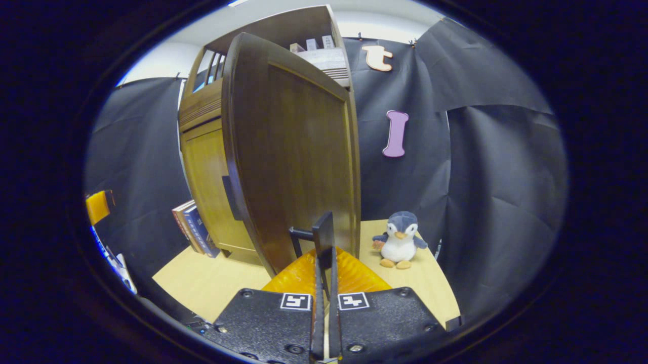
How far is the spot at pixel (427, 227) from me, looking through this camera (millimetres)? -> 911 mm
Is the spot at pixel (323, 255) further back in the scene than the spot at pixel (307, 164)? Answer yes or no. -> no
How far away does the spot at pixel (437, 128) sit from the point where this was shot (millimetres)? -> 752 mm
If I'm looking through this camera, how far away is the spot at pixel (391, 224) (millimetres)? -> 457 mm
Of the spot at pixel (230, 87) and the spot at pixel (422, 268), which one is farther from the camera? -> the spot at pixel (422, 268)
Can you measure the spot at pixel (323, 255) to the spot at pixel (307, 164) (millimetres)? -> 122 mm
